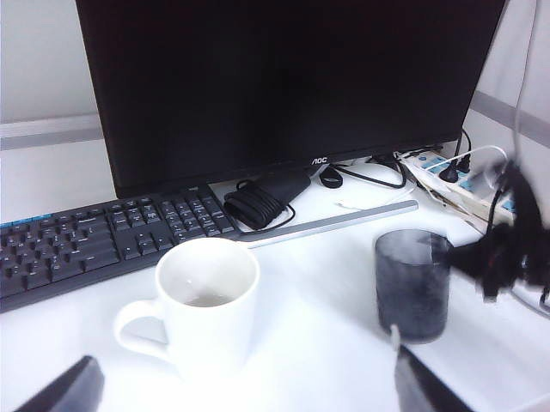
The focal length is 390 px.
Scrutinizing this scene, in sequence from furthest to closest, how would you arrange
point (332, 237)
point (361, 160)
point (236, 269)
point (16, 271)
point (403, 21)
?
point (361, 160) > point (332, 237) > point (403, 21) > point (16, 271) > point (236, 269)

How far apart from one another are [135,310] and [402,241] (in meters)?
0.273

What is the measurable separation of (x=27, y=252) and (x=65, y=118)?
20.2cm

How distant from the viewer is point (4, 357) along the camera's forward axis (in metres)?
0.374

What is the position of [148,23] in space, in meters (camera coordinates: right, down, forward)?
(-0.122, -0.168, 0.358)

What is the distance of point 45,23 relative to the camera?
48.1 cm

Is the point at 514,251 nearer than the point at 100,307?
Yes

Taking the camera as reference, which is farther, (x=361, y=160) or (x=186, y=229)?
(x=361, y=160)

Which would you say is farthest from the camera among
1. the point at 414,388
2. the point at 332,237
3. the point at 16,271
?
the point at 332,237

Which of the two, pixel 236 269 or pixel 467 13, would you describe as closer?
pixel 236 269

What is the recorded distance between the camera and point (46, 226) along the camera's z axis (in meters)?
0.495

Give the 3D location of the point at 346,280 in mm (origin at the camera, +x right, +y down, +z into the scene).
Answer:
(82, 93, 495)

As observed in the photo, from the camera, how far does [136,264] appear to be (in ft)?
1.515

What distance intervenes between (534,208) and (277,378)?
0.963 feet

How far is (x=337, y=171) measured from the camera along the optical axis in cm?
68.5

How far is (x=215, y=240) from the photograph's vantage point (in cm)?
35.5

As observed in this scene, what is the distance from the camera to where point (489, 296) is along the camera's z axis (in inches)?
12.87

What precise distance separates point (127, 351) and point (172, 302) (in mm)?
140

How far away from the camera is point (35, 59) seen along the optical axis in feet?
1.643

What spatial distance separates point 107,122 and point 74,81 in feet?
0.632

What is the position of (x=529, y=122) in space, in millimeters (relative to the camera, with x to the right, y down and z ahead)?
(458, -157, 726)

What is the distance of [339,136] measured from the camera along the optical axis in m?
0.539

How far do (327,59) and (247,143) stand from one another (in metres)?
0.137
